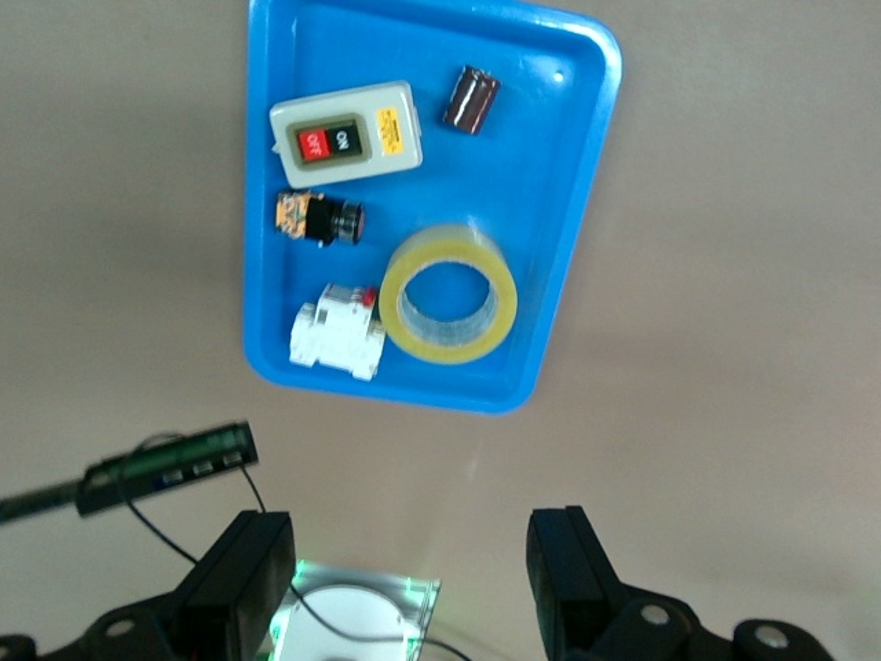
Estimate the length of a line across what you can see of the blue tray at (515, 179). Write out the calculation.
Real size ≈ 26.6 cm
Edges: (246, 199), (584, 208)
Size in pixels = √((584 − 246)² + (208 − 199)²) = 338 px
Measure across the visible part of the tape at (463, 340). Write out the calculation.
Real size ≈ 11.0 cm
Edges: (384, 325), (507, 268)
Size in pixels = √((507 − 384)² + (325 − 268)²) = 136 px
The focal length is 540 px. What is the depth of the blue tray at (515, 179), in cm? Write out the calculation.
Depth = focal length × real size / size in pixels = 540 × 26.6 / 338 = 42.5 cm
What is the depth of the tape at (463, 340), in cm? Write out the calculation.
Depth = focal length × real size / size in pixels = 540 × 11.0 / 136 = 43.7 cm
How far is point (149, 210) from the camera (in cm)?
44.7
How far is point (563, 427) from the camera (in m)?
0.555
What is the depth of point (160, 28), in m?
0.388
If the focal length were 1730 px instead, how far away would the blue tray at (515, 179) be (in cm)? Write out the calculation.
Depth = focal length × real size / size in pixels = 1730 × 26.6 / 338 = 136.1 cm
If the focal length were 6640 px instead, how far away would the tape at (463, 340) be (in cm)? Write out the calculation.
Depth = focal length × real size / size in pixels = 6640 × 11.0 / 136 = 537.1 cm
